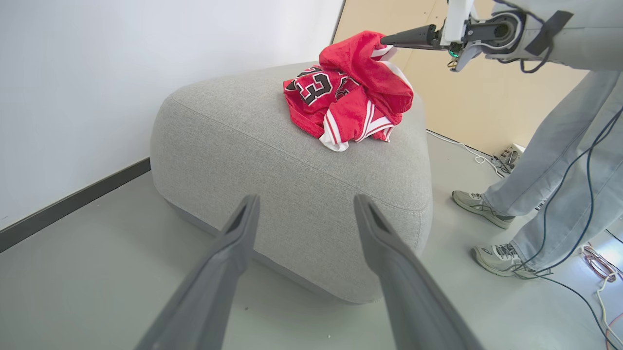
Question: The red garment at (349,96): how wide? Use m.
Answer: Approximately 0.188 m

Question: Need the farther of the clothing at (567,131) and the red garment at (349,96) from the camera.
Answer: The clothing

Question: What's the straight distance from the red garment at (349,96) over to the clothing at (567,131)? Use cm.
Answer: Approximately 81.0 cm

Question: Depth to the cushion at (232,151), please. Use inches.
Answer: Approximately 14.9 in

